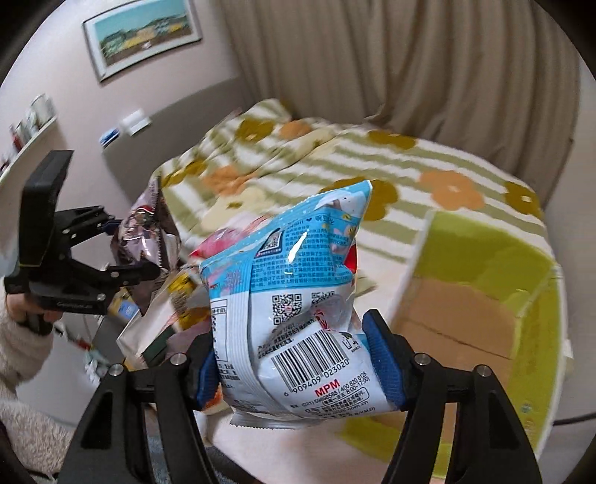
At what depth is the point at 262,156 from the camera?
962mm

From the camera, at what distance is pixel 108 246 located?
1.01 m

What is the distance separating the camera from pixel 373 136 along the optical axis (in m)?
1.03

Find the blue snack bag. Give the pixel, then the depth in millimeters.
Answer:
[291,298], 81 millimeters

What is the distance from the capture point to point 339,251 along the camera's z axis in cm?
9.2

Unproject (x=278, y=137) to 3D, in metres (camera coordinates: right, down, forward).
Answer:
(-0.100, -0.574, 1.019)

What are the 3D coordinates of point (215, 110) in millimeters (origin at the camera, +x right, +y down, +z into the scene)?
(-561, -969, 1243)

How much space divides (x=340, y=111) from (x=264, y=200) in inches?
35.81

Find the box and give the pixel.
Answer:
[484,268]

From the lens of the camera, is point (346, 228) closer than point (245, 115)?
Yes

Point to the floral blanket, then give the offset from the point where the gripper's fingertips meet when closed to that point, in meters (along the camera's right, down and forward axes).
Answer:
(335,156), offset (0.166, -0.474, 0.819)

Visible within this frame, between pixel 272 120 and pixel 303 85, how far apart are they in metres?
0.40

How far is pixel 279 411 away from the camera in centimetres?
8.1

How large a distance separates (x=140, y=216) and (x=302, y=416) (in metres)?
0.20

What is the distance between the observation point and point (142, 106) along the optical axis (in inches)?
35.01

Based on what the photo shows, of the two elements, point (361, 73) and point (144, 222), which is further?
point (361, 73)

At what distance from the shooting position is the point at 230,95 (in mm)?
1280

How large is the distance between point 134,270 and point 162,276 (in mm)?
27

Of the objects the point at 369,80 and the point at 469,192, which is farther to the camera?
the point at 369,80

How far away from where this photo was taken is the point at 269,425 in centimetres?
9.4
